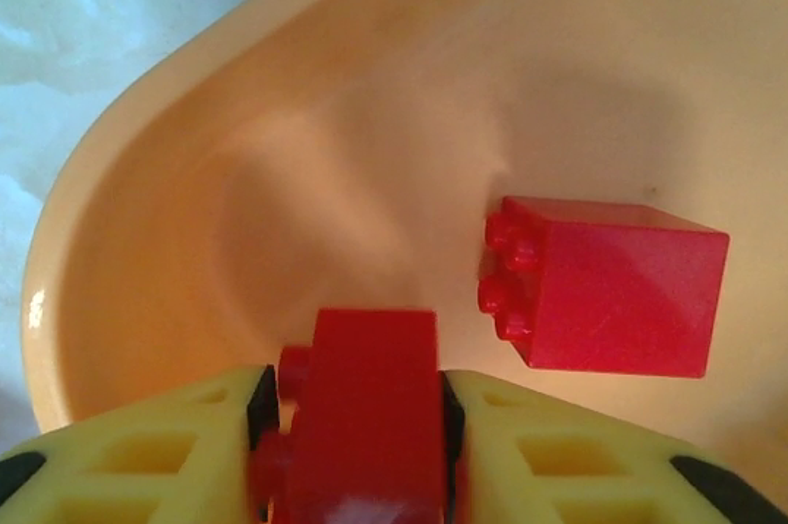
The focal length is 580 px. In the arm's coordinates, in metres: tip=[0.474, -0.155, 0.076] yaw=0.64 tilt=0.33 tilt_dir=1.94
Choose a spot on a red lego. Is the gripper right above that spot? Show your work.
Red lego: at (359, 416)
Where the gripper would land: (357, 396)
Offset right in the picture ≈ -0.002 m
Offset up in the picture ≈ 0.004 m
Picture right, in the arm's axes = (cos(yaw), sin(yaw)) = (cos(0.64), sin(0.64)) = (0.802, 0.597)
Picture up, in the arm's axes = (-sin(yaw), cos(yaw)) = (-0.597, 0.802)
Move = offset right · picture right + offset up · picture up = -0.002 · (0.802, 0.597) + 0.004 · (-0.597, 0.802) = (-0.004, 0.002) m
New position = tip + move = (0.474, -0.155) + (-0.004, 0.002) = (0.470, -0.153) m
Distance to move = √((-0.004)² + 0.002²) = 0.004 m
Lined up (within 0.02 m)? 0.004 < 0.02, so yes
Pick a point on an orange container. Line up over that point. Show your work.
Orange container: at (113, 196)
Where the gripper would land: (357, 396)
Offset right in the picture ≈ -0.036 m
Offset up in the picture ≈ 0.033 m
Picture right, in the arm's axes = (cos(yaw), sin(yaw)) = (cos(0.64), sin(0.64)) = (0.802, 0.597)
Picture up, in the arm's axes = (-sin(yaw), cos(yaw)) = (-0.597, 0.802)
Move = offset right · picture right + offset up · picture up = -0.036 · (0.802, 0.597) + 0.033 · (-0.597, 0.802) = (-0.049, 0.005) m
New position = tip + move = (0.474, -0.155) + (-0.049, 0.005) = (0.425, -0.150) m
Distance to move = √((-0.049)² + 0.005²) = 0.049 m
Lined up already (within 0.02 m)? 0.049 ≥ 0.02, so no
